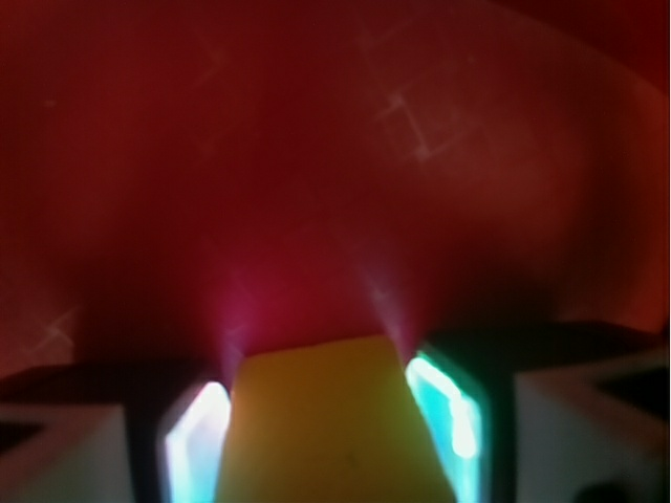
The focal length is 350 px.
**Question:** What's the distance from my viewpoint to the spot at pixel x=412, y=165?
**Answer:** 0.055 m

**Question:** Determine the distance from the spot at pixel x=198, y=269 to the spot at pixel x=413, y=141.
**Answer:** 0.040 m

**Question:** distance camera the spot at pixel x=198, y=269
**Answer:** 0.057 m

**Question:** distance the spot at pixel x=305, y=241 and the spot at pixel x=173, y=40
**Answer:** 0.036 m

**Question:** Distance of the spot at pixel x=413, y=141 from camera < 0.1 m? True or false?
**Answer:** true

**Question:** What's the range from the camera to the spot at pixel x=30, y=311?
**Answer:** 0.057 m

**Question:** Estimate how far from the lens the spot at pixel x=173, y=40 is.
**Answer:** 0.048 m

